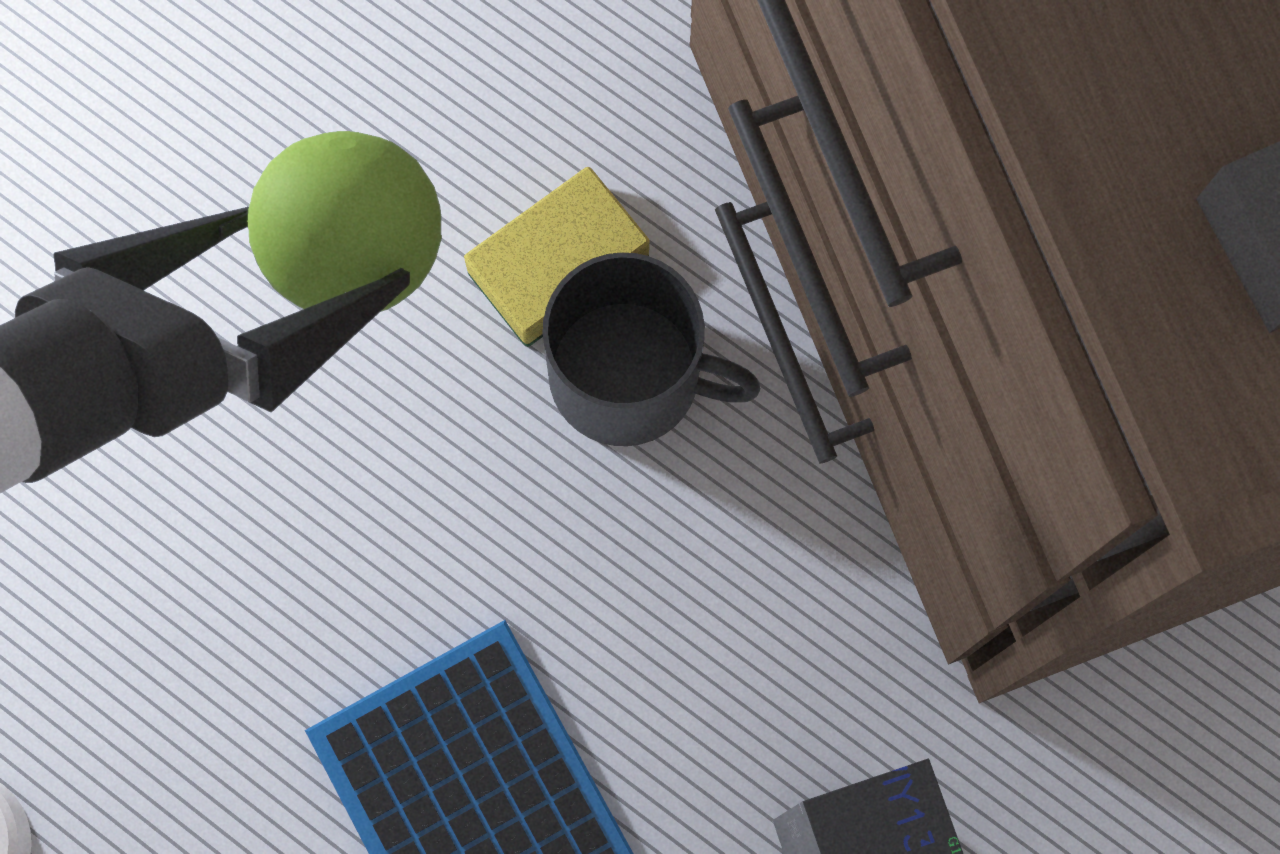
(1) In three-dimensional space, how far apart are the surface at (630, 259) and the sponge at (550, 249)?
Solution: 8.0 centimeters
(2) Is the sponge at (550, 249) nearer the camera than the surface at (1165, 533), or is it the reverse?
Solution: the surface at (1165, 533)
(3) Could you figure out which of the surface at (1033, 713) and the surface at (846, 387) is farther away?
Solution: the surface at (1033, 713)
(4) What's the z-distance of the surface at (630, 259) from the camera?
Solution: 115.7 centimeters
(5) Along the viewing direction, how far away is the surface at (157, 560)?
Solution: 120.7 centimeters
